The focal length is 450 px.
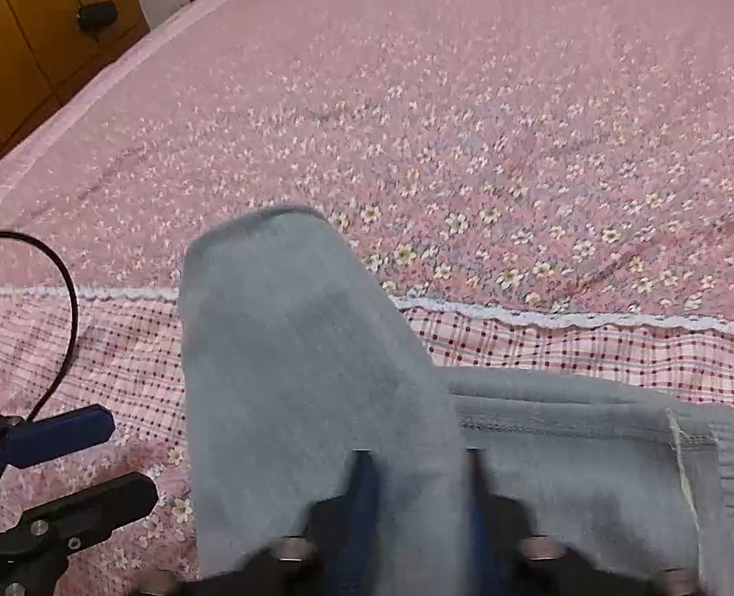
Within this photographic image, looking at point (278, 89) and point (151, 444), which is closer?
point (151, 444)

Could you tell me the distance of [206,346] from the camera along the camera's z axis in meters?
0.16

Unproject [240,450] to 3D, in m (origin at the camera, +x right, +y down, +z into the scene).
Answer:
(-0.043, 0.049, 0.139)

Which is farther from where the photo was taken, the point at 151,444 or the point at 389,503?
the point at 151,444

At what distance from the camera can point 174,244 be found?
272 mm

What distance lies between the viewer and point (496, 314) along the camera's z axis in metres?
0.19

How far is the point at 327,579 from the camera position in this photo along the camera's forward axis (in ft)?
0.23

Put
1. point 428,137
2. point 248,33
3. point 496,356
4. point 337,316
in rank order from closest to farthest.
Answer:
1. point 337,316
2. point 496,356
3. point 428,137
4. point 248,33

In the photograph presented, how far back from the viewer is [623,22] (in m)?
0.38

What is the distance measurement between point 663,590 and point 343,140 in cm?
29.9

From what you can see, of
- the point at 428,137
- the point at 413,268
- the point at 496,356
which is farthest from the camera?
the point at 428,137

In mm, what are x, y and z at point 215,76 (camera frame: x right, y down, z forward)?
(-181, -259, 455)

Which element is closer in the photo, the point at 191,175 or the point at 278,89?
the point at 191,175

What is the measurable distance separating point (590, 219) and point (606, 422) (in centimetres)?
12.1

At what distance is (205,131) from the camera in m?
0.36

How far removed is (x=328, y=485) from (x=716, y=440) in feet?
0.44

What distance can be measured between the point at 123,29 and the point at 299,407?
271.2 centimetres

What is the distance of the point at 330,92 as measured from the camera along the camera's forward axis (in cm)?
34.7

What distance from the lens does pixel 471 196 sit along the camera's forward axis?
0.780 ft

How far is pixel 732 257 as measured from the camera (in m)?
0.18

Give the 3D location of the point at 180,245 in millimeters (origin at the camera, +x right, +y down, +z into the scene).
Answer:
(-121, -35, 271)

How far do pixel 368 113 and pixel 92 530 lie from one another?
0.994 ft

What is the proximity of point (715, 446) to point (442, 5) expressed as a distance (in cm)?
53.9
